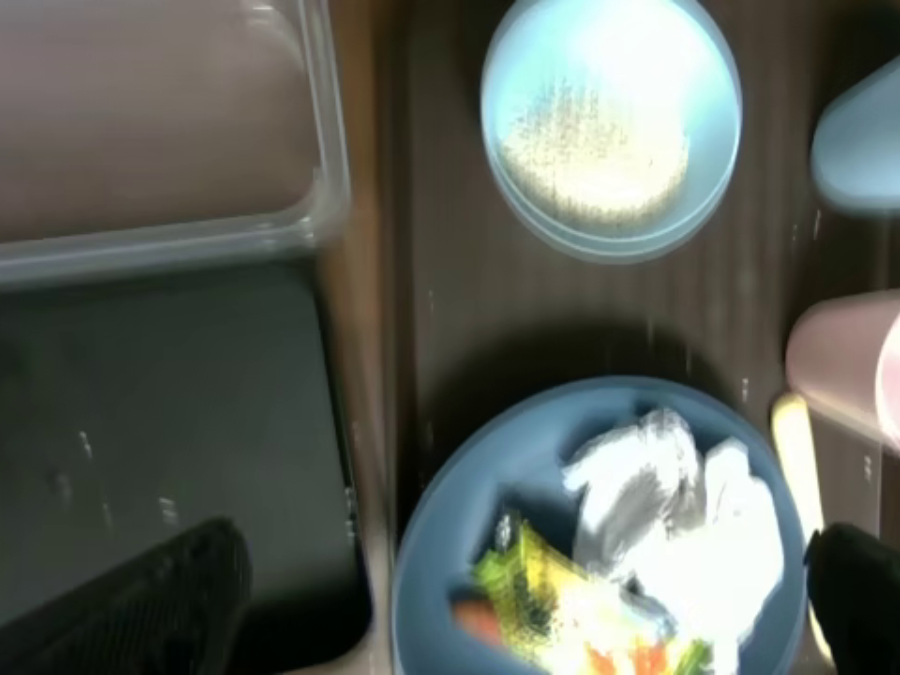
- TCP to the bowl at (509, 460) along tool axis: 17.3 cm
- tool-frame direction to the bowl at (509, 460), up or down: down
